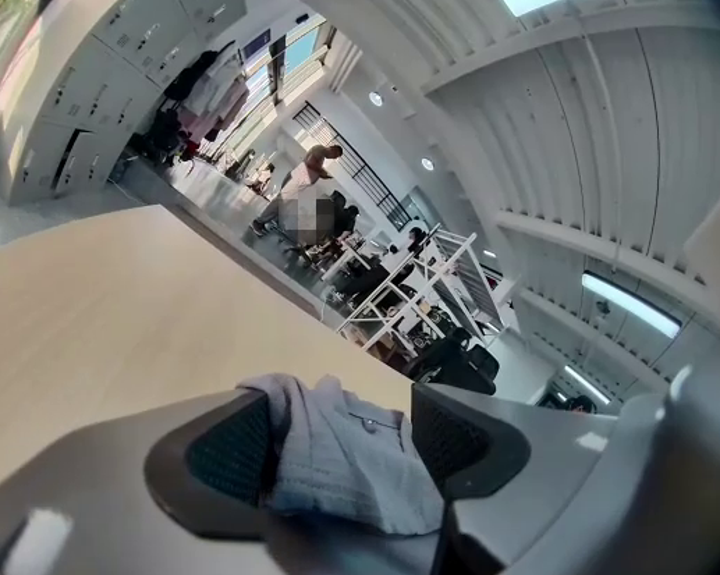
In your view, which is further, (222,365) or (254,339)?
(254,339)

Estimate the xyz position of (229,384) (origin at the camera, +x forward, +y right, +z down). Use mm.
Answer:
(173, -127, 97)

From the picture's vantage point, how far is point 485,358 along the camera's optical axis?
5.084 feet

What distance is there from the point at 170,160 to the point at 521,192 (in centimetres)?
421.5

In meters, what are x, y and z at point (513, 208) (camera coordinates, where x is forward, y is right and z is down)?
(2.430, 2.071, -1.050)

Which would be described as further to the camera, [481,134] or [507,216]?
[507,216]

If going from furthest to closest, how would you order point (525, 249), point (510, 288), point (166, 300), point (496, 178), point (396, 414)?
point (510, 288) > point (525, 249) > point (496, 178) > point (396, 414) > point (166, 300)

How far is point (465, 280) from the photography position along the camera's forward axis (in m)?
2.942

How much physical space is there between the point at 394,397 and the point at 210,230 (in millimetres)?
2122

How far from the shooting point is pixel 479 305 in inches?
128.93

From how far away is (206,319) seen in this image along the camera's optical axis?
212 mm

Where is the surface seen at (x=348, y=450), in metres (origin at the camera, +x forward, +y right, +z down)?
(0.212, -0.010, 0.192)

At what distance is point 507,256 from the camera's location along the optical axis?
10.087 ft

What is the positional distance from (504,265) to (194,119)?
4840 millimetres

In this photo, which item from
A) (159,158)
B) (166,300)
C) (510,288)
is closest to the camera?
(166,300)

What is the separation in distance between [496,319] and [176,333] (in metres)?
3.762

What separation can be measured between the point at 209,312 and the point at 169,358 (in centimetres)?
9.6

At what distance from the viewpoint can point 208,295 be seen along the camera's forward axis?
24.4 cm

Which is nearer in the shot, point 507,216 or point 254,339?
point 254,339

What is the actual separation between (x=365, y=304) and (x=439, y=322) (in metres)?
0.979

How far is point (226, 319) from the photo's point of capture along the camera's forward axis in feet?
0.793

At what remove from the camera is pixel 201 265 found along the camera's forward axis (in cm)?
28.1

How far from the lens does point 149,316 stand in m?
0.144
